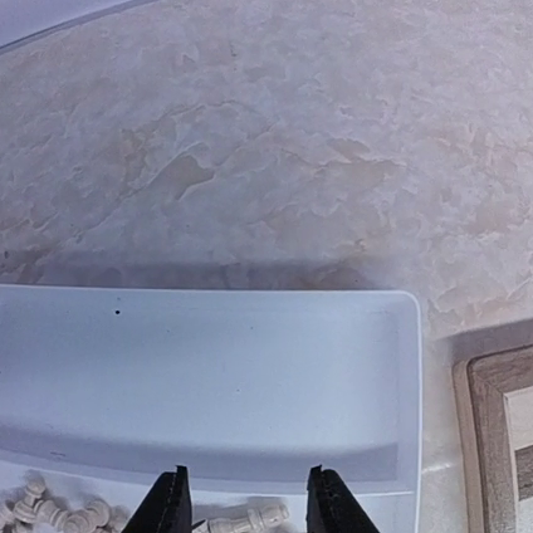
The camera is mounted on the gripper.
Prompt: How far are the gripper fingertips from the white plastic tray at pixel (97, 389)? Reply in plain English.
Response: Close to 7.1 in.

